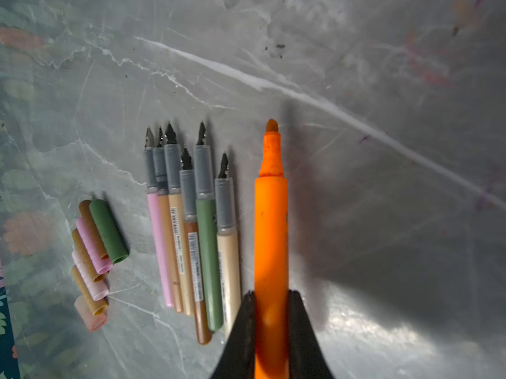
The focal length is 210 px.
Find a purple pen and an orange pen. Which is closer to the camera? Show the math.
Purple pen: at (151, 183), depth ≈ 15.3 cm
Orange pen: at (270, 184), depth ≈ 9.1 cm
Compare the depths: 9.1 < 15.3
Answer: orange pen
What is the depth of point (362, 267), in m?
0.099
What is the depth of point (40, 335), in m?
0.351
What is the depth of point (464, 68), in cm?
7.7
